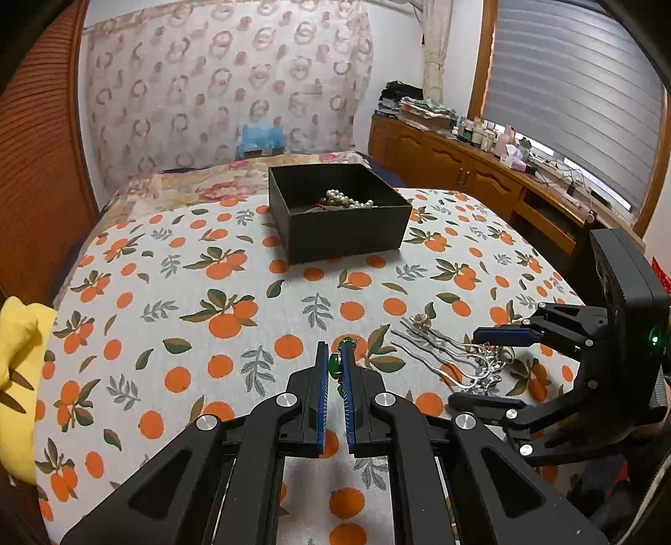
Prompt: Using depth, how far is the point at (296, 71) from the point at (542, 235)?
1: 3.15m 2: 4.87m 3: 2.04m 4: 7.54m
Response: 3: 2.04m

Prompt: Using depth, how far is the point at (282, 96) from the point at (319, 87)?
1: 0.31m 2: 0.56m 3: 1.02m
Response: 1: 0.31m

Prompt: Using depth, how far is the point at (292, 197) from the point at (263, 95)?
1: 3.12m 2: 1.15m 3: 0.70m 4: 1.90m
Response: 4: 1.90m

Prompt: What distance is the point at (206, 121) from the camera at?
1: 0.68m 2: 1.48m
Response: 2: 1.48m

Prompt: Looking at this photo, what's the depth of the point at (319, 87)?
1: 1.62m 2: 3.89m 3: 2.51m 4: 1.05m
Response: 1: 1.62m

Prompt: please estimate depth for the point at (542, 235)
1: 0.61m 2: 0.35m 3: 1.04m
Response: 3: 1.04m

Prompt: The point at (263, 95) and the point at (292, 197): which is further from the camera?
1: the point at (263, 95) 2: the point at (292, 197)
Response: 1: the point at (263, 95)

